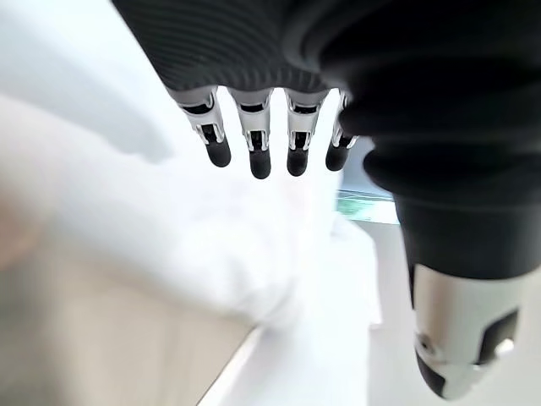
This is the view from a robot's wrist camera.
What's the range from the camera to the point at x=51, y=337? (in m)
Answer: 0.219
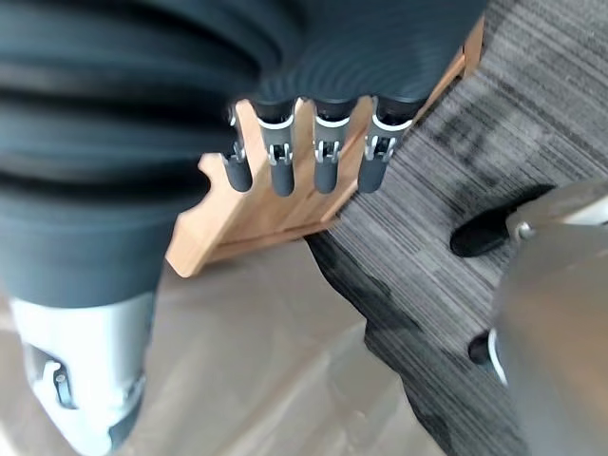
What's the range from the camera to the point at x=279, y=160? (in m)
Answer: 0.155
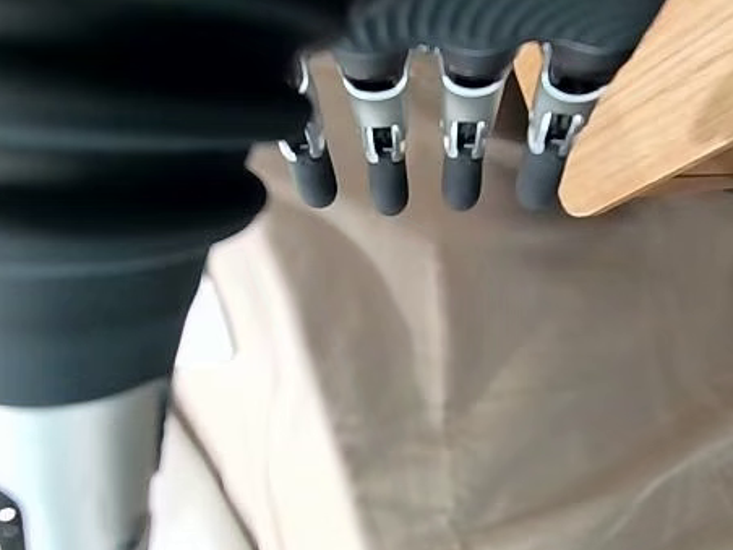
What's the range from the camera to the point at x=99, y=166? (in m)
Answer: 0.056
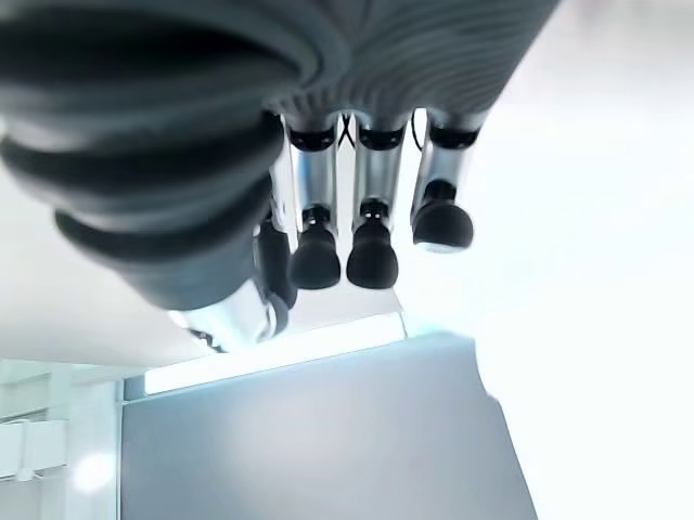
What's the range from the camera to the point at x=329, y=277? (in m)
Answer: 0.143
